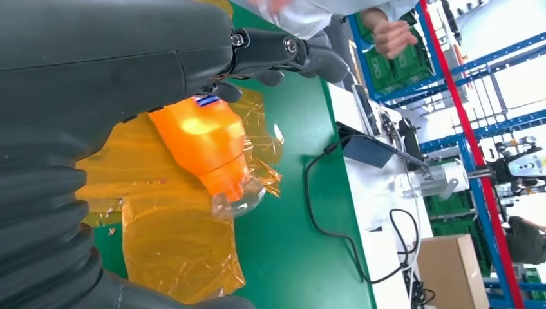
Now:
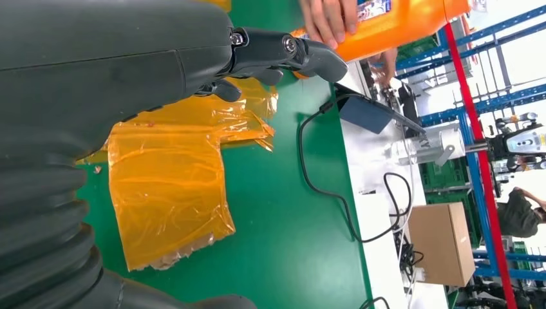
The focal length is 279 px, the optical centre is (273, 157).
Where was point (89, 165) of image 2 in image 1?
[103, 227]
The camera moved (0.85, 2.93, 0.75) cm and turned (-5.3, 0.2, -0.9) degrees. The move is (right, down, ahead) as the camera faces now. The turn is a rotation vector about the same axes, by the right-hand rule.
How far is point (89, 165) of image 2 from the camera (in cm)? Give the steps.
Match in image 1: (103, 227)
Lens distortion: small
With the camera's turn undone = (103, 227) rotated by (5.3, -0.2, 0.9) degrees = (104, 198)
Disparity in y = 198 - 165 = 33 px
Pixels from centre = 198 - 157 = 41 px
Depth = (focal length · move down - pixels from centre · move ahead) / disparity = (279 · 2.93 - 41 · 0.75) / 33 = (817.47 - 30.75) / 33 = 786.72 / 33 = 23.8 cm
